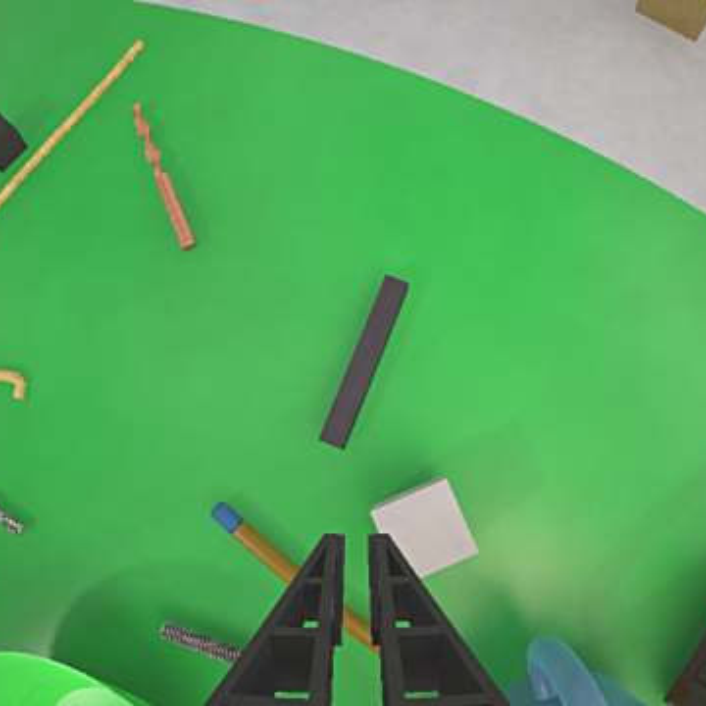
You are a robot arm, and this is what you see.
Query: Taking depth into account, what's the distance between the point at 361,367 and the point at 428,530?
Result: Approximately 6.4 centimeters
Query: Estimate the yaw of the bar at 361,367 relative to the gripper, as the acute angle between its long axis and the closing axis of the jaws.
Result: Approximately 68°
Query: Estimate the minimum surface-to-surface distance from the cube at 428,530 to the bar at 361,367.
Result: Approximately 2.4 centimeters
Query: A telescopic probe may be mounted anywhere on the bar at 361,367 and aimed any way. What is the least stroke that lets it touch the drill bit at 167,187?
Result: Approximately 8.2 centimeters
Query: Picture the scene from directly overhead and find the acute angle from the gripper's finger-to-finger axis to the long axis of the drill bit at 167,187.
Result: Approximately 64°
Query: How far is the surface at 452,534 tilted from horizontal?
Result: Approximately 0°
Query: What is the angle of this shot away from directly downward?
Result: Approximately 12°
